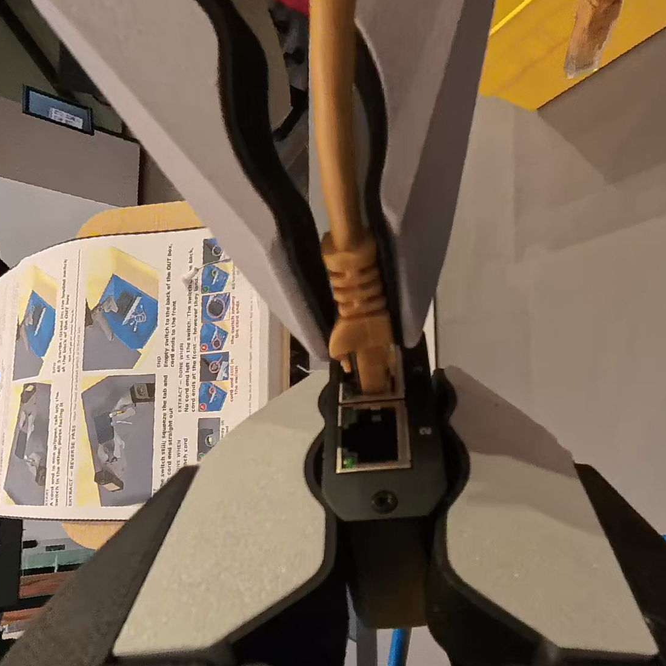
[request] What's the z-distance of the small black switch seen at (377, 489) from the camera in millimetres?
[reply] From the lens, the small black switch seen at (377, 489) is about 78 millimetres away.
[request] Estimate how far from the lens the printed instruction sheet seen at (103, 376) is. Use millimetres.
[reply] Looking through the camera, the printed instruction sheet seen at (103, 376) is about 512 millimetres away.
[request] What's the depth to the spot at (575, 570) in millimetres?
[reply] Measured from the camera, the spot at (575, 570) is 63 millimetres away.
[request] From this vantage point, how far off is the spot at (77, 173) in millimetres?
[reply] The estimated depth of the spot at (77, 173) from the camera is 5654 millimetres.
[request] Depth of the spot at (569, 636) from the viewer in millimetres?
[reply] The estimated depth of the spot at (569, 636) from the camera is 54 millimetres.
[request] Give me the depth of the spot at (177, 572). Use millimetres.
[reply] From the viewpoint of this photo, the spot at (177, 572) is 70 millimetres away.
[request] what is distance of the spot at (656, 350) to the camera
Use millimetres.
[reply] Along the camera's viewing axis, the spot at (656, 350) is 308 millimetres out.
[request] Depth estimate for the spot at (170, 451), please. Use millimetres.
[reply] The z-distance from the camera to the spot at (170, 451) is 470 millimetres.
